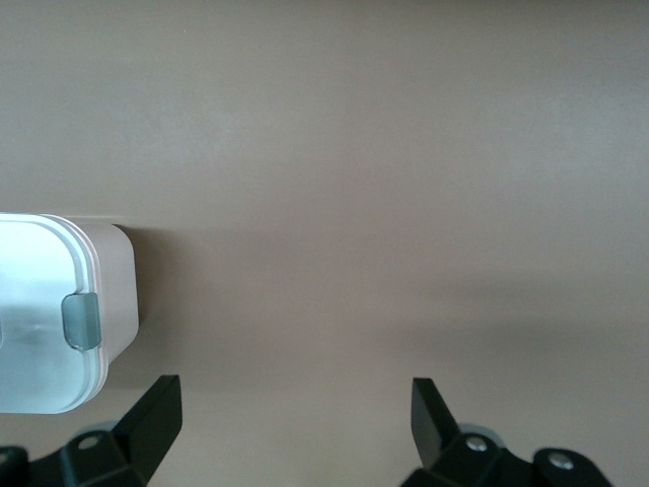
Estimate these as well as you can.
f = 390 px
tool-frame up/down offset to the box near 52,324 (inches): 2.3 down
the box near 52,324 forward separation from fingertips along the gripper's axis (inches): 10.4
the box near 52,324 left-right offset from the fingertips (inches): 11.4 left
